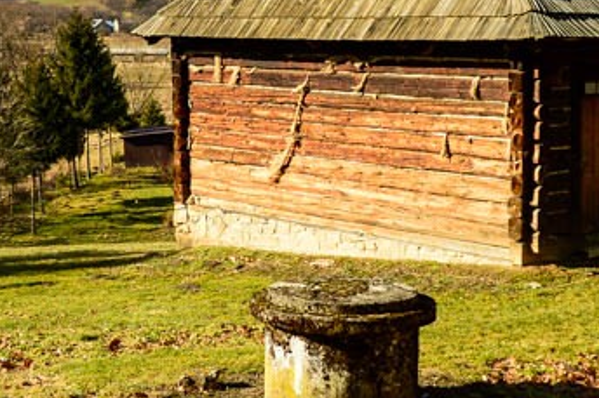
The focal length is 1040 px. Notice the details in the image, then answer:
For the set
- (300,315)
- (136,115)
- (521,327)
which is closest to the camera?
(300,315)

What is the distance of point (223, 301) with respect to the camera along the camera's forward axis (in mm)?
13187

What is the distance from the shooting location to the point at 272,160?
1650 cm

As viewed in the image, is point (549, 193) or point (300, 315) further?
point (549, 193)

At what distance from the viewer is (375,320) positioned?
7487 mm

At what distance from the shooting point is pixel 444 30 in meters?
12.8

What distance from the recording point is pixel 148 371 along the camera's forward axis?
9.95 meters

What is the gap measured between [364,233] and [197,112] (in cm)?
417

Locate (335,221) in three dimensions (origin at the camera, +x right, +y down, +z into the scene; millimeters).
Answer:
(541, 334, 15608)

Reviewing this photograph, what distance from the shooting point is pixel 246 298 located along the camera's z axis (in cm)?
1331

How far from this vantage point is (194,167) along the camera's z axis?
18.0 meters

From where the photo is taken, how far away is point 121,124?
53.6 m

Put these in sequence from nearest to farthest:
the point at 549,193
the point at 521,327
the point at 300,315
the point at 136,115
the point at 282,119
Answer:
the point at 300,315
the point at 521,327
the point at 549,193
the point at 282,119
the point at 136,115

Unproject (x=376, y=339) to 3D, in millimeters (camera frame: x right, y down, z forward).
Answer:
(571, 1028, 7652)

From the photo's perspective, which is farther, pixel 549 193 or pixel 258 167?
pixel 258 167

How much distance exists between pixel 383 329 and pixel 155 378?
2883 mm

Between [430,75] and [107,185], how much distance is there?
38972mm

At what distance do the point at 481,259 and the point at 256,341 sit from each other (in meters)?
3.94

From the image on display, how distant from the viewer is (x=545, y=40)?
12.4 m

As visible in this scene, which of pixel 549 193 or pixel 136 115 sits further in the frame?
pixel 136 115

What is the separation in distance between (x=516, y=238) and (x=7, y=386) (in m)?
6.34

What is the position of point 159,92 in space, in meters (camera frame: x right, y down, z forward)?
(-10.57, -8.06, 78.81)

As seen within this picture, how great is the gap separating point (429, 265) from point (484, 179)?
1.45m
